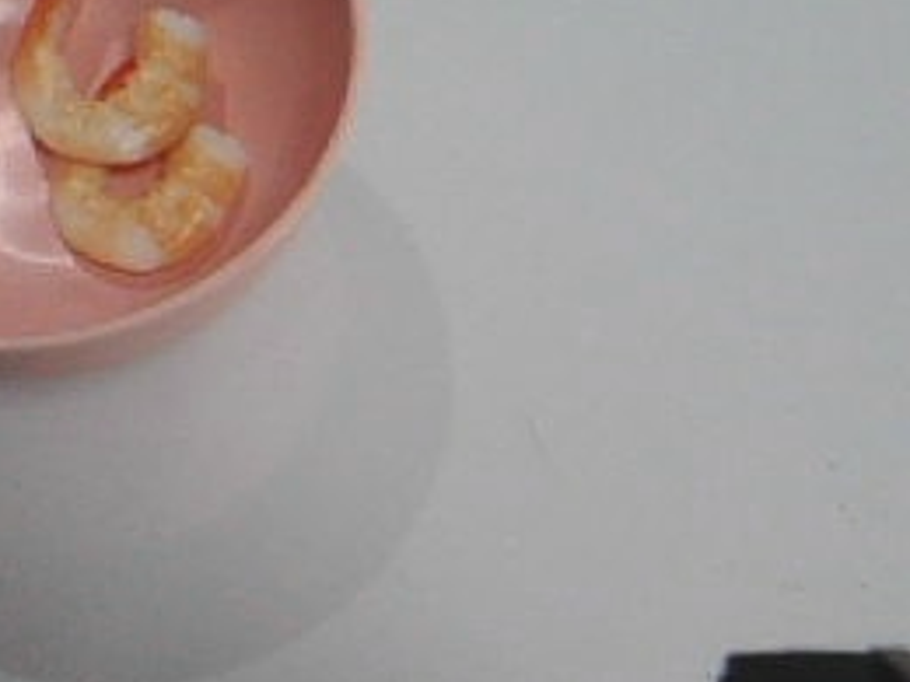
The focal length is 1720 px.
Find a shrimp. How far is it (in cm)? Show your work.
Pixel: (141, 232)
Endpoints: (60, 229), (243, 179)
Size in the image = √((243 − 60)² + (229 − 179)²) = 190 px
True size ≈ 4.0 cm
Depth = focal length × true size / size in the image = 1720 × 4.0 / 190 = 36.2 cm
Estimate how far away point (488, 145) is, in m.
0.390
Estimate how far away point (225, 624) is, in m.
0.343
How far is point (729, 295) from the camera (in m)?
0.376
